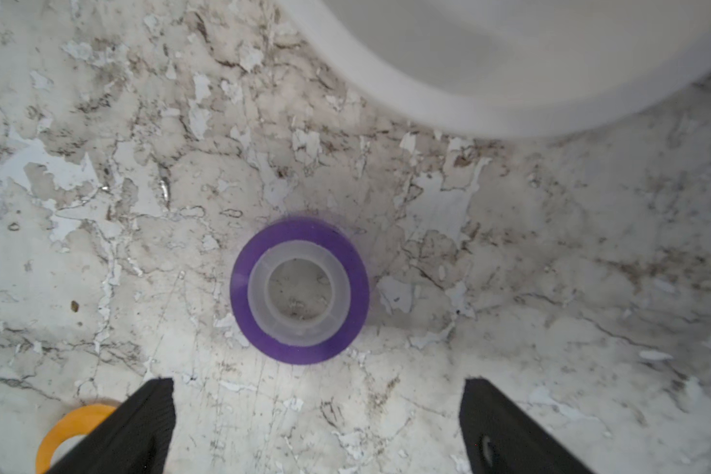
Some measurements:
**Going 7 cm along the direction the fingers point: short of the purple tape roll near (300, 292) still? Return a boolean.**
false

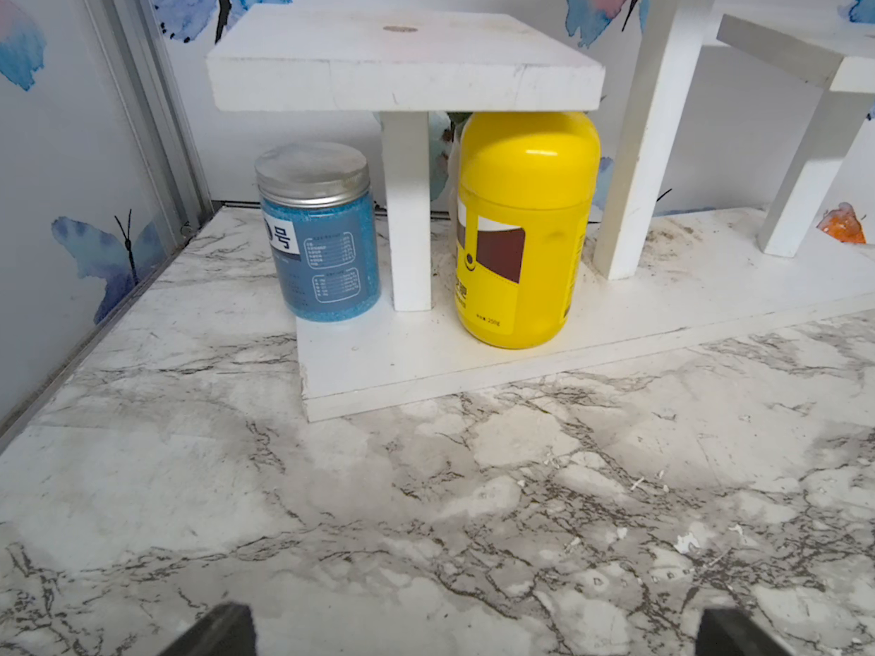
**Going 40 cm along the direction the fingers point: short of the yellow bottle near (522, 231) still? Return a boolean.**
false

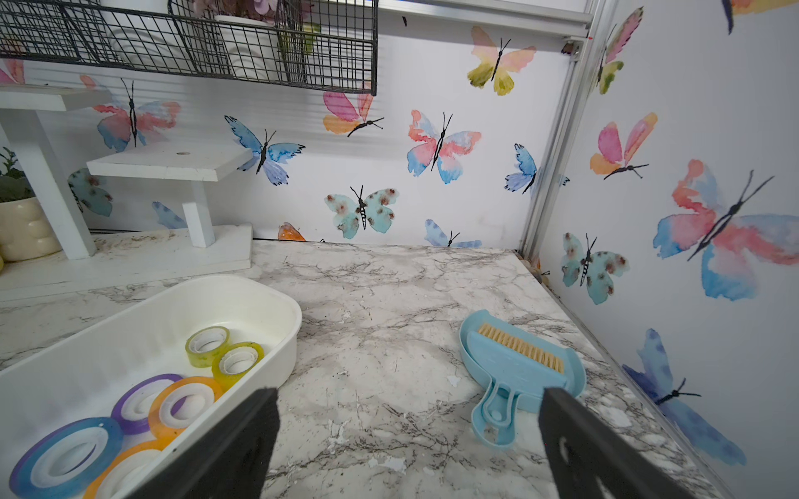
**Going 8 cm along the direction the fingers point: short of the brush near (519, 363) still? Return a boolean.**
true

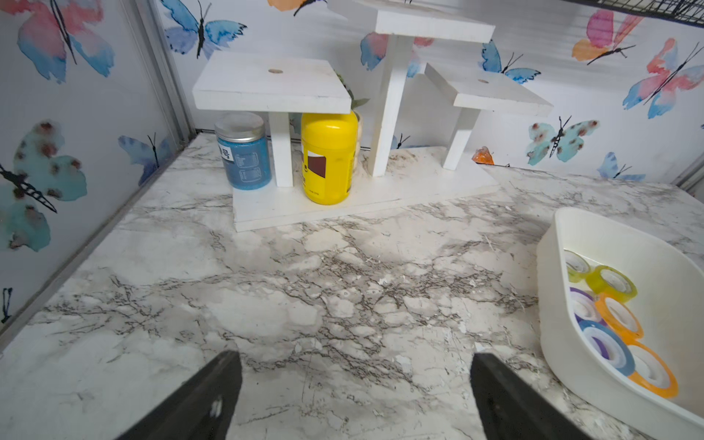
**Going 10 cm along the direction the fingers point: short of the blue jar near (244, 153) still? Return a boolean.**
true

